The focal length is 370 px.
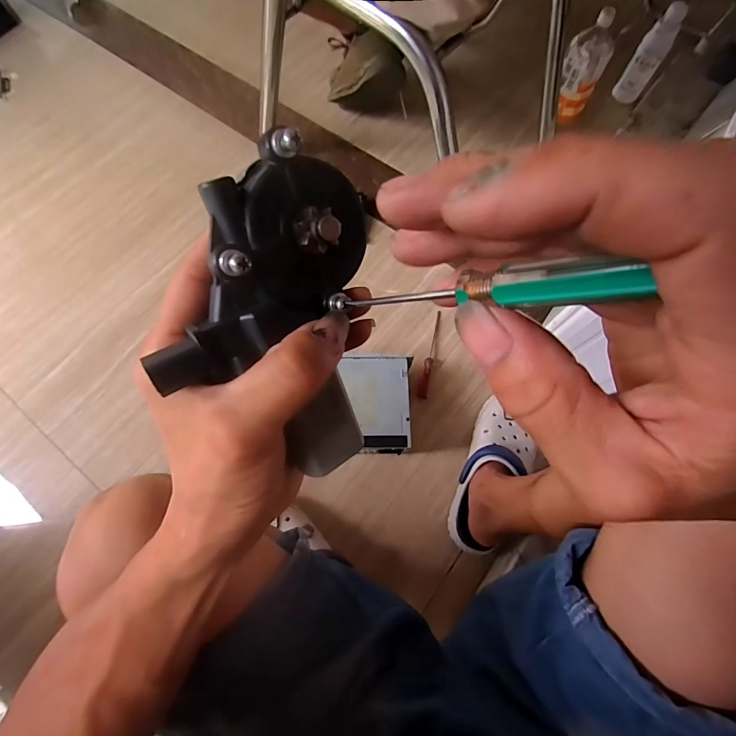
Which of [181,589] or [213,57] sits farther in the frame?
[213,57]

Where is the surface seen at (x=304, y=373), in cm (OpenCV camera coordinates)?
(-2.4, 0.2, 14.1)

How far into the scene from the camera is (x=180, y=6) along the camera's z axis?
114.1 cm

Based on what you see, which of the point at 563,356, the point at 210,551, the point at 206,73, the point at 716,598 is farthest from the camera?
the point at 206,73

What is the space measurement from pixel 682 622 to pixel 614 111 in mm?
1039

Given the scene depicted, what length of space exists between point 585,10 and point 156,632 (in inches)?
62.04

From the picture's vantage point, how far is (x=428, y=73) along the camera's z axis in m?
0.555

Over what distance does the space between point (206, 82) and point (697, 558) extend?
4.390 feet

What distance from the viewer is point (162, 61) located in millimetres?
1000

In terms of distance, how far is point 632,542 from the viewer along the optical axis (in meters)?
0.283

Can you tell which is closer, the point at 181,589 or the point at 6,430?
the point at 181,589

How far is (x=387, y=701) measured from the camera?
34.0cm

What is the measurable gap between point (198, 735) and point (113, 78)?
4.556 ft

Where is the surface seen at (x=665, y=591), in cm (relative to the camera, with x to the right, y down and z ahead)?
(20.9, 15.7, 26.2)

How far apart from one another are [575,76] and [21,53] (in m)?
1.463

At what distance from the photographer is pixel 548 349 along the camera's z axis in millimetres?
101

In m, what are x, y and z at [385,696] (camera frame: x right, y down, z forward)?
(0.016, 0.303, 0.344)

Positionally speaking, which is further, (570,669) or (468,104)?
(468,104)

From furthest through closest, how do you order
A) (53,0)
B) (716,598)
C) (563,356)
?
(53,0) > (716,598) > (563,356)

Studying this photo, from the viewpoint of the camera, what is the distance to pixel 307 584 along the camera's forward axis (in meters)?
0.341

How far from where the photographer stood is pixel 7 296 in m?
0.841

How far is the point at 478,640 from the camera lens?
42.3 cm

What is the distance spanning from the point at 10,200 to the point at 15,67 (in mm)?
429
